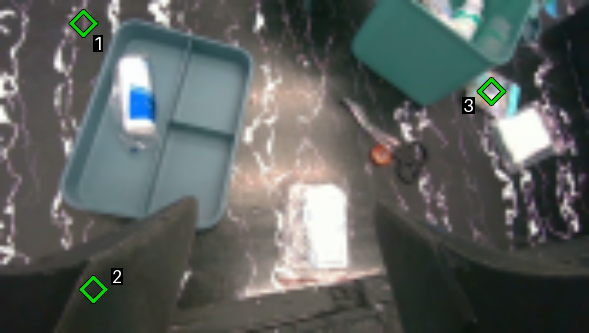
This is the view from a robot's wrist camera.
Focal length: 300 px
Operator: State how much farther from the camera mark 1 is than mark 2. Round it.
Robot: 28 cm
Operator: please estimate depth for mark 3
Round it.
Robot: 45 cm
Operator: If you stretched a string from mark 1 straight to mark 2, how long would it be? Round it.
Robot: 40 cm
